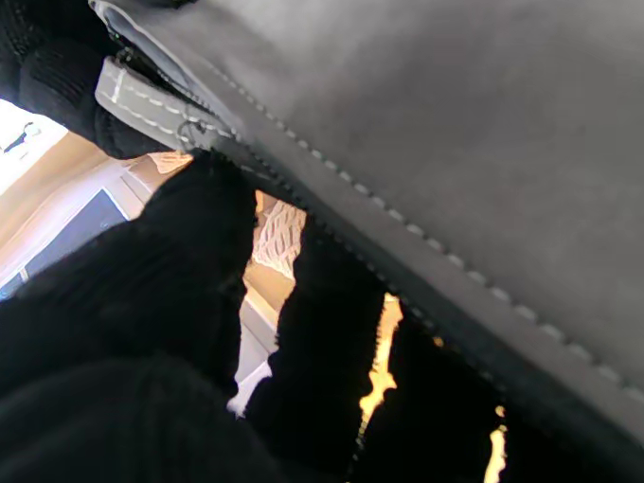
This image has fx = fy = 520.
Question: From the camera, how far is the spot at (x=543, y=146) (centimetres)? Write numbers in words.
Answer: Eight centimetres.

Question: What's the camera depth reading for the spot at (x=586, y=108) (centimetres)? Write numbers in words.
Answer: Eight centimetres.

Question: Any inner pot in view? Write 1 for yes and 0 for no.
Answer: 0

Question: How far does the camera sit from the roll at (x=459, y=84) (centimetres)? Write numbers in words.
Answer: Roll not visible.

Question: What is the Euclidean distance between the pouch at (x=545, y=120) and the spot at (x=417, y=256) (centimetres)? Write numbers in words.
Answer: Three centimetres.

